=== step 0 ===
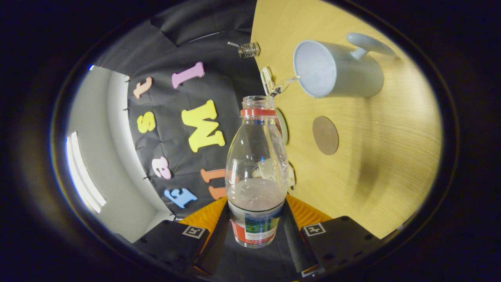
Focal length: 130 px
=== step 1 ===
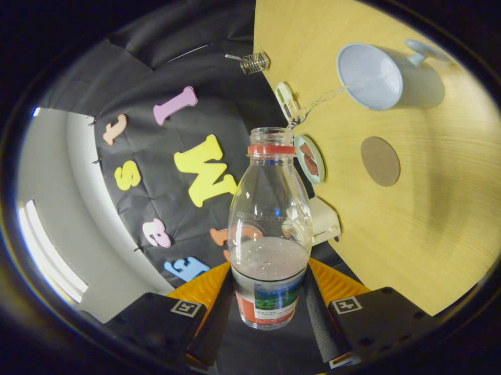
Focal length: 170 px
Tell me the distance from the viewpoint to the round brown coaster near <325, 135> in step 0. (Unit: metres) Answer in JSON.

{"result_m": 0.295}

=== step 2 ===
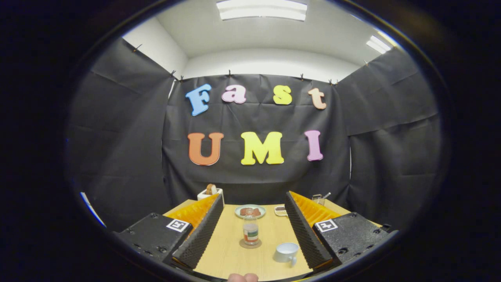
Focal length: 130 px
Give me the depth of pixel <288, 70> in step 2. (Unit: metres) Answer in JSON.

{"result_m": 1.476}

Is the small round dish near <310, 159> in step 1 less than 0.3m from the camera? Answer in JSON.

{"result": false}

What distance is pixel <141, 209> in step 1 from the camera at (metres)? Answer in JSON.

{"result_m": 0.897}

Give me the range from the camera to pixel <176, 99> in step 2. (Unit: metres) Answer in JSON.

{"result_m": 1.022}

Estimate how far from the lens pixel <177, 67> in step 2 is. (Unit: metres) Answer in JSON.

{"result_m": 1.469}

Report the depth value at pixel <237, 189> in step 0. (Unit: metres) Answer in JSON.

{"result_m": 0.099}

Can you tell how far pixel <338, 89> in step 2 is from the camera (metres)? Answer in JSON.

{"result_m": 1.096}

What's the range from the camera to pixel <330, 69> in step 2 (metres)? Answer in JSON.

{"result_m": 1.503}

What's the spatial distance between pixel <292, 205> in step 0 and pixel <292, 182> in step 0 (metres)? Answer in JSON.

{"result_m": 0.508}

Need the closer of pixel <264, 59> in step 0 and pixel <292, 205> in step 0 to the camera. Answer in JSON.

{"result": "pixel <292, 205> in step 0"}

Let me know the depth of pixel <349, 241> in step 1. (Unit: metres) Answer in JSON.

{"result_m": 0.449}

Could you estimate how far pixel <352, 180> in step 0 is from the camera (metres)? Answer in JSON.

{"result_m": 0.212}

